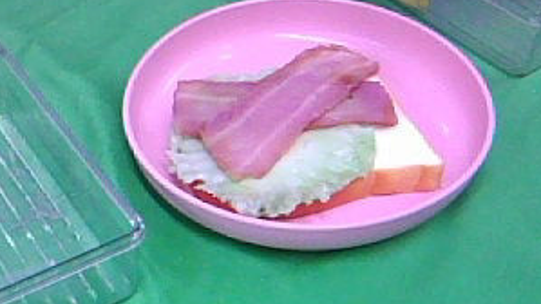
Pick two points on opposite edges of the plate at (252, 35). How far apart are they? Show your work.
Real size ≈ 20.7 cm
Edges: (123, 122), (494, 122)
Size in the image = 494 - 123 = 371 px
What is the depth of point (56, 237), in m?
0.491
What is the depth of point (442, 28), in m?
0.603
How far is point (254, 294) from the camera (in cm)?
46.1
